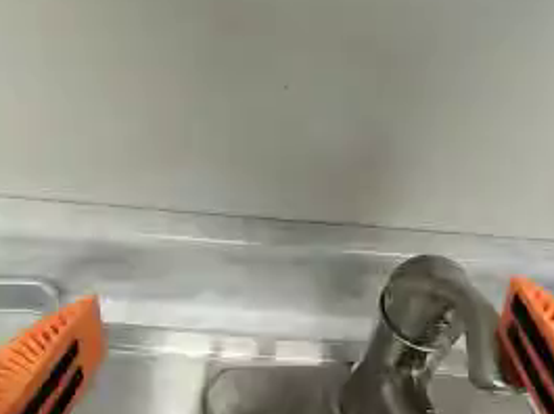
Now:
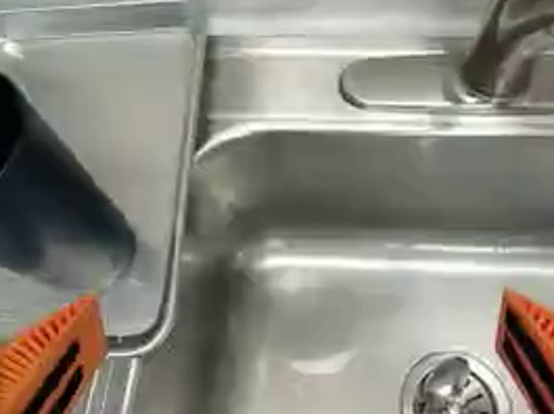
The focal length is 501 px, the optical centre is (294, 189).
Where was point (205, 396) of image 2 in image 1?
out of view
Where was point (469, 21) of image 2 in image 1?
[351, 322]
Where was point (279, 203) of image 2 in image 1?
out of view
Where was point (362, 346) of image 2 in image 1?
out of view
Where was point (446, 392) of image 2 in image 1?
out of view
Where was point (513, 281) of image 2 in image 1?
out of view
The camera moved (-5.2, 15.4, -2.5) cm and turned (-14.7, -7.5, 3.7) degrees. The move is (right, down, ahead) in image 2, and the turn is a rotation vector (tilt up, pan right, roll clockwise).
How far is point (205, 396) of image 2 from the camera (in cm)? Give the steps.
Same point in image 1: out of view, so can't triangulate
Depth by eye ≈ 48.3 cm
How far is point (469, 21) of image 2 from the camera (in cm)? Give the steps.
Same point in image 1: (351, 322)
Lens distortion: small
With the camera's turn undone = (351, 322) rotated by (14.7, 7.5, -3.7) degrees = (420, 186)
Disparity in y = 186 − 21 = 165 px
Pixels from centre = 186 − 189 = -3 px
Depth = (focal length × move down − pixels from centre × move ahead) ÷ disparity = (501 × 15.4 − (-3) × (-2.5)) ÷ 165 = (7715.4 − 7.5) ÷ 165 = 7707.9 ÷ 165 = 46.7 cm
